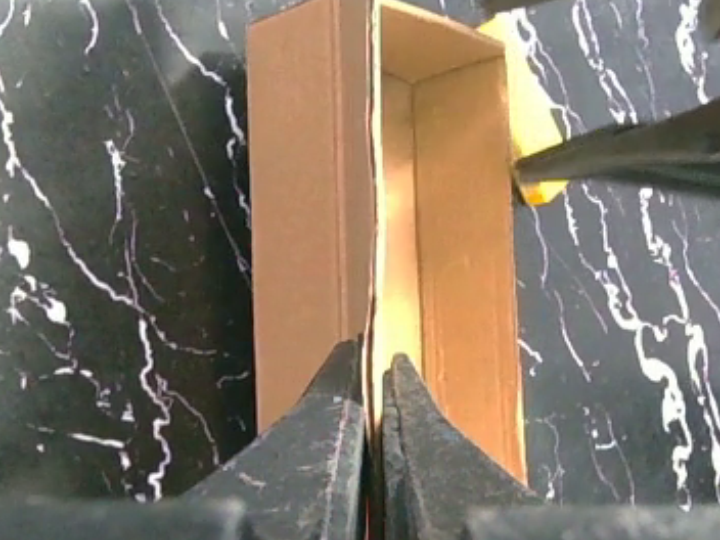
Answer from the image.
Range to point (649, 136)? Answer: 25 cm.
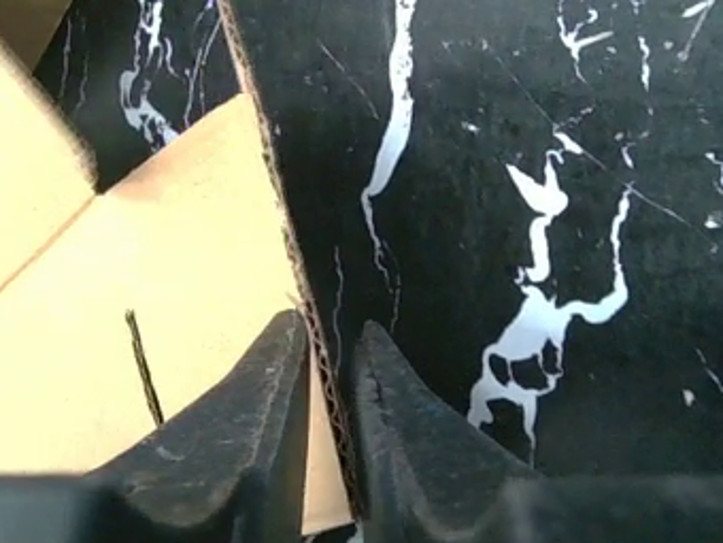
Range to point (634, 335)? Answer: 15 cm.
